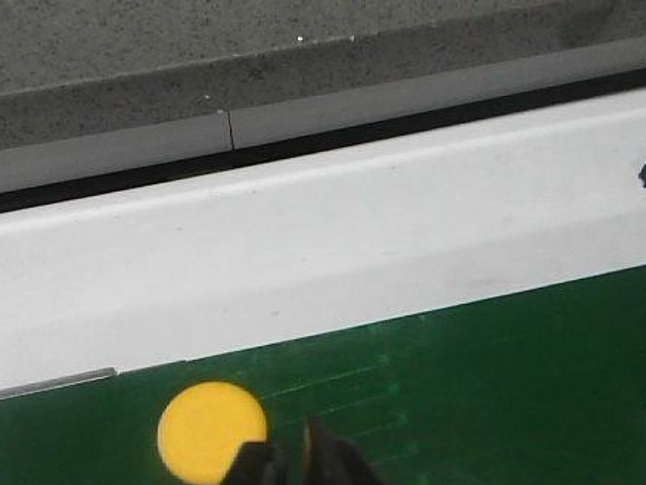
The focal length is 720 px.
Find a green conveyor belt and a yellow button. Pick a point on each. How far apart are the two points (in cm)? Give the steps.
Green conveyor belt: pixel (499, 412), depth ≈ 33.0 cm
Yellow button: pixel (204, 428), depth ≈ 24.6 cm
Difference in the image plane ≈ 12.4 cm
Depth difference = 33.0 − 24.6 = 8.4 cm
Straight-line distance = √(difference in the image plane² + depth difference²) = √(12.4² + 8.4²) = 15.0 cm
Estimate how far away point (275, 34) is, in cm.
41.2
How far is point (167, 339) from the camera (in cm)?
42.6
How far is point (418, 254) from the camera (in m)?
0.453
